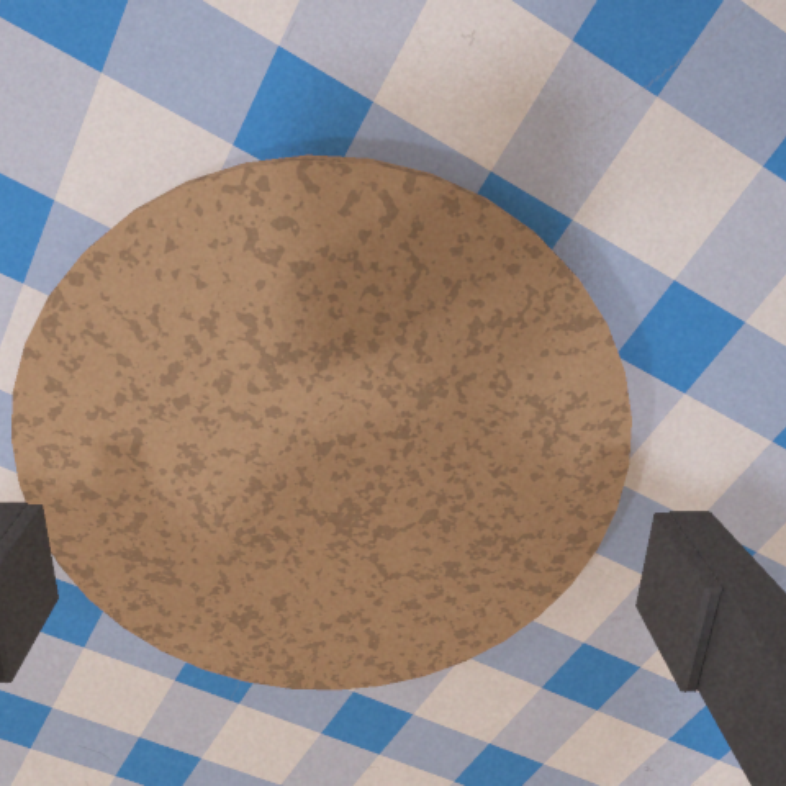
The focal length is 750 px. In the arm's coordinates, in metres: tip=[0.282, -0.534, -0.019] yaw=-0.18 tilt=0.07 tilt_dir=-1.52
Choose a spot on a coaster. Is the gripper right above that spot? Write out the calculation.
Coaster: at (321, 423)
Spot straight below the gripper: (346, 428)
Offset right in the picture ≈ -0.003 m
Offset up in the picture ≈ 0.001 m
Picture right, in the arm's axes = (cos(yaw), sin(yaw)) = (cos(-0.18), sin(-0.18)) = (0.984, -0.179)
Picture up, in the arm's axes = (-sin(yaw), cos(yaw)) = (0.179, 0.984)
Move = offset right × picture right + offset up × picture up = -0.003 × (0.984, -0.179) + 0.001 × (0.179, 0.984) = (-0.003, 0.002) m
Target = tip + move = (0.282, -0.534) + (-0.003, 0.002) = (0.279, -0.532) m
Length of the move = √((-0.003)² + 0.002²) = 0.004 m
Lined up (within 0.02 m)? 0.004 < 0.02, so yes
